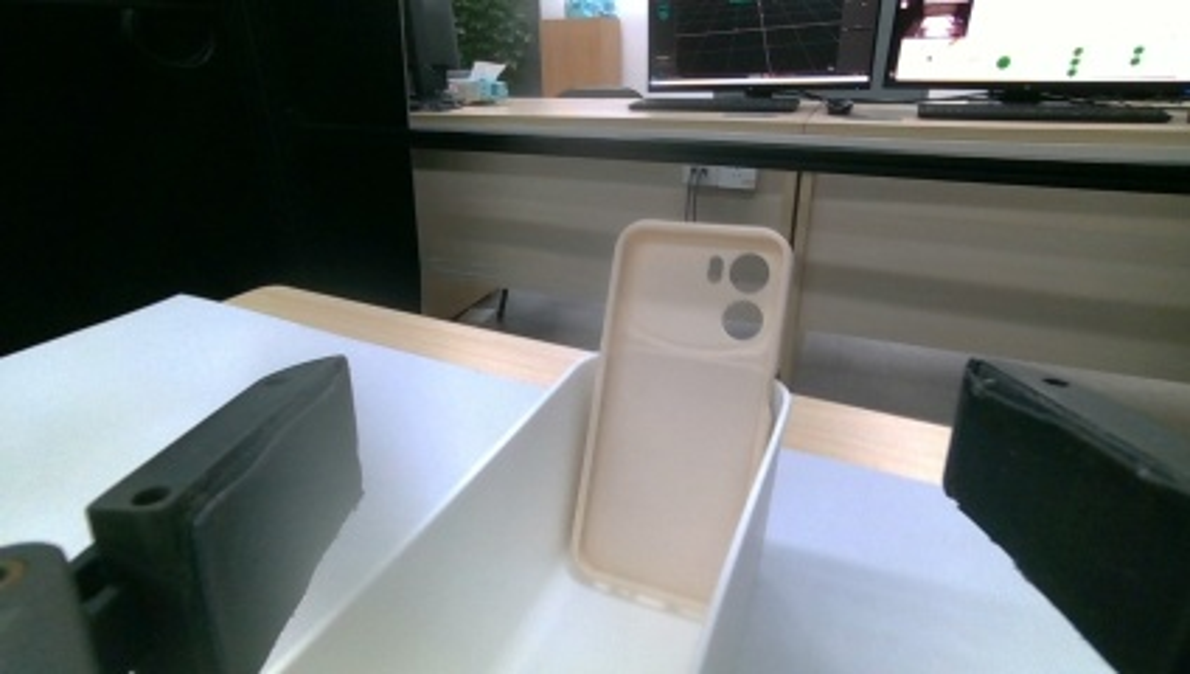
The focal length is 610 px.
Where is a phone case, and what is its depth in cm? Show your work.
Position in the image: (680, 431)
Edge pixels: (653, 600), (710, 225)
Span in the image = sqrt((710 - 653)^2 + (600 - 225)^2) = 379 px
Real span ≈ 17.2 cm
Distance from the camera = focal length * real span / span in the image = 610 * 17.2 / 379 = 27.7 cm
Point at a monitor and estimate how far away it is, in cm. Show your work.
Position in the image: (759, 49)
Edge pixels: (649, 47), (874, 47)
Span in the image = 874 - 649 = 225 px
Real span ≈ 58.5 cm
Distance from the camera = focal length * real span / span in the image = 610 * 58.5 / 225 = 158.6 cm
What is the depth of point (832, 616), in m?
0.268
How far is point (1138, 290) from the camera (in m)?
1.180
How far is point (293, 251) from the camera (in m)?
1.612
